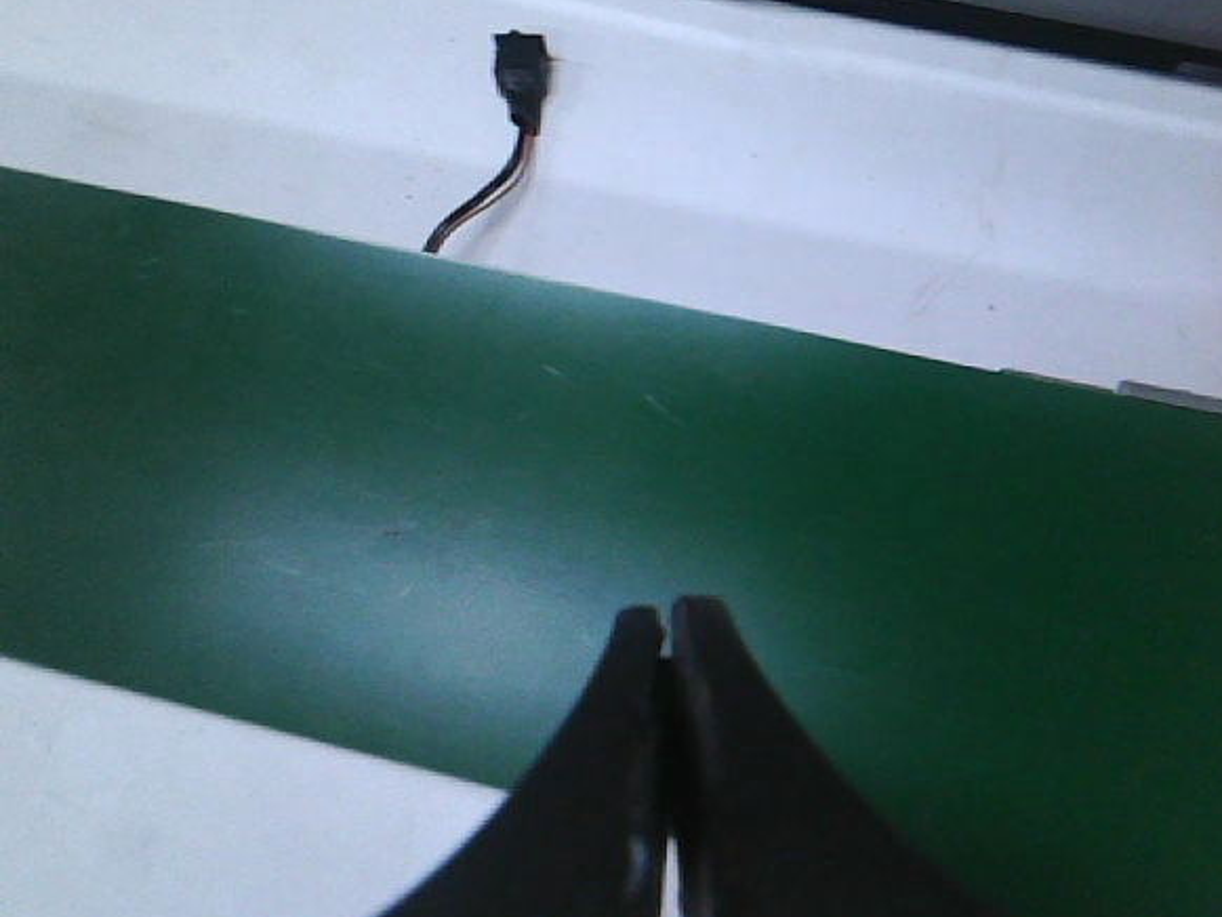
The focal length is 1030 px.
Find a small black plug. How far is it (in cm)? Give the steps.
Location: (520, 53)
Edge pixels: (522, 34), (522, 129)
Span in pixels = 129 - 34 = 95 px
Physical span: about 3.8 cm
Distance = focal length * physical span / span in pixels = 1030 * 3.8 / 95 = 41.2 cm
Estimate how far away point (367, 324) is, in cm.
31.6
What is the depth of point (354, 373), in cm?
31.1
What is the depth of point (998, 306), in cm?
38.0
